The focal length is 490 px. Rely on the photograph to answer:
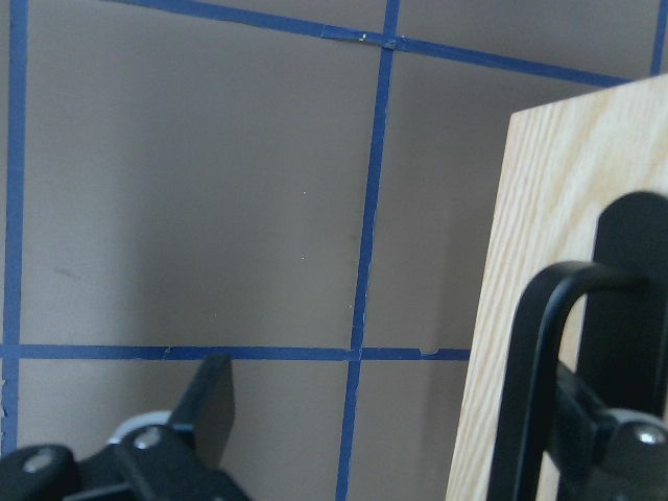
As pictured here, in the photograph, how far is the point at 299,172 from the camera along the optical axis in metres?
0.353

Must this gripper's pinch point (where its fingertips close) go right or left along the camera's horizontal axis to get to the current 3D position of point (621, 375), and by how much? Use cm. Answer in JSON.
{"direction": "right", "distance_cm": 7.0}

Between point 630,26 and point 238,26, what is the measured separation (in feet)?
1.038

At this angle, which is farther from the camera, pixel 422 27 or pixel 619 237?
pixel 422 27

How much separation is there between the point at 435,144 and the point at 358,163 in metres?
0.063

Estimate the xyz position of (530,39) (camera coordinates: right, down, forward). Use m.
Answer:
(0.147, -0.164, 0.380)

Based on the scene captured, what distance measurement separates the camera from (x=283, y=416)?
0.373 meters

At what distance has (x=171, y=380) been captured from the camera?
0.351m

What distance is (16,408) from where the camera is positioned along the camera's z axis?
0.329 m

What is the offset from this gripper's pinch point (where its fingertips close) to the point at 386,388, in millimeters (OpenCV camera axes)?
(24, 73, 231)

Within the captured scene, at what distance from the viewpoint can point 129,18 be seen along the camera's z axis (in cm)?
31.6

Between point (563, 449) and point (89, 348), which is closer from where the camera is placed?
point (563, 449)

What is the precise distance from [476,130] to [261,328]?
22.3cm

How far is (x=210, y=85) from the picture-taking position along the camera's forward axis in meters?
0.332

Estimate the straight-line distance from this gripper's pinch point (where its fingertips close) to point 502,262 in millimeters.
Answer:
114

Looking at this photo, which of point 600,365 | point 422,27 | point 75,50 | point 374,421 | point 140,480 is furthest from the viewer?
point 374,421

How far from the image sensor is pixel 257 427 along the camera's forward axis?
37.0 cm

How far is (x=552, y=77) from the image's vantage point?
0.389 meters

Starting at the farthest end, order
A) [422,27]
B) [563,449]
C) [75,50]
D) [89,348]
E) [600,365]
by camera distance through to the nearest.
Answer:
[422,27]
[89,348]
[75,50]
[600,365]
[563,449]

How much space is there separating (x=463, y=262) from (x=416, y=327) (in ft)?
0.210

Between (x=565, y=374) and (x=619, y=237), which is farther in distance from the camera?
(x=619, y=237)

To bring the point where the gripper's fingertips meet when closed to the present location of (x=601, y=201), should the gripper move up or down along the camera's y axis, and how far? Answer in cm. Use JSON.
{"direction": "up", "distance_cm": 5.7}

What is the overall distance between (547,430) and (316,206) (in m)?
0.256

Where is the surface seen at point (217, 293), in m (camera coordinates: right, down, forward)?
(-0.090, 0.032, 0.351)

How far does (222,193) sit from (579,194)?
23.0cm

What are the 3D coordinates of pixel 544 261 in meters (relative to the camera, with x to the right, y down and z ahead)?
(0.090, 0.006, 0.218)

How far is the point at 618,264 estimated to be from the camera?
0.148m
